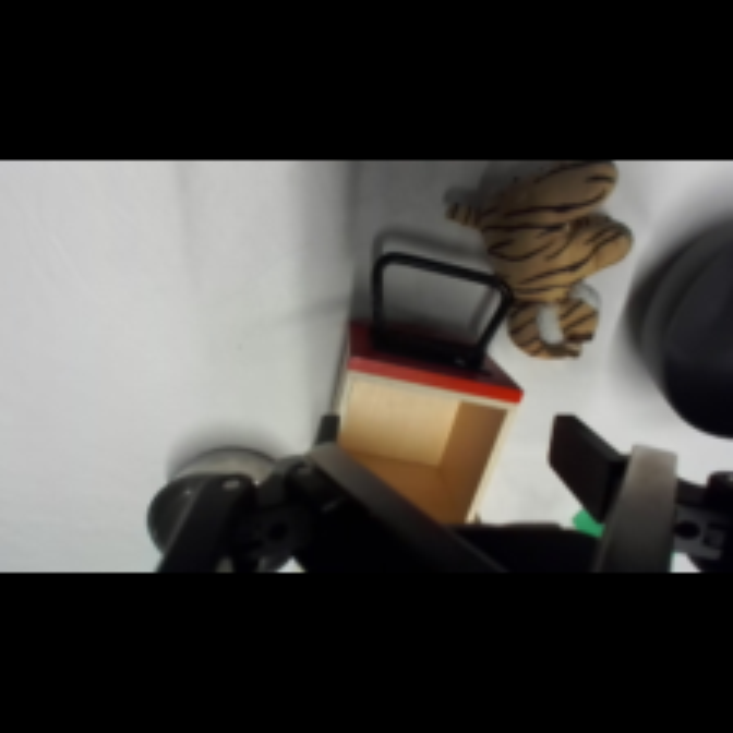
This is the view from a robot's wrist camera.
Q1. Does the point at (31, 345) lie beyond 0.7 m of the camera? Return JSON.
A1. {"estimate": false}

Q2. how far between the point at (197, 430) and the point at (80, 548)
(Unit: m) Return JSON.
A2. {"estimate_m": 0.214}

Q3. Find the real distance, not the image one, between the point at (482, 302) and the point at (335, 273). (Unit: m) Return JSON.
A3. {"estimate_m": 0.121}

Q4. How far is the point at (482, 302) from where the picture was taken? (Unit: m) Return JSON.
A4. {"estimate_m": 0.322}

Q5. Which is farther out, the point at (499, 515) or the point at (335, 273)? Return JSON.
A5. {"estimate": "point at (499, 515)"}

